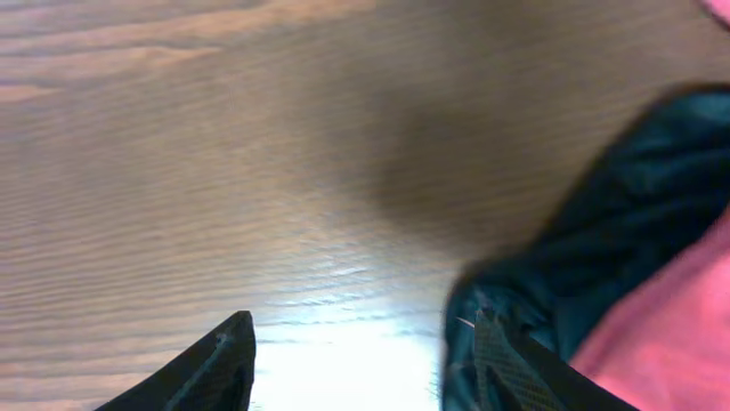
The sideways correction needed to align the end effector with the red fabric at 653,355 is eleven centimetres to the right.
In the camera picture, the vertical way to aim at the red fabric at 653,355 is down.
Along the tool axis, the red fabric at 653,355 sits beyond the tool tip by three centimetres.
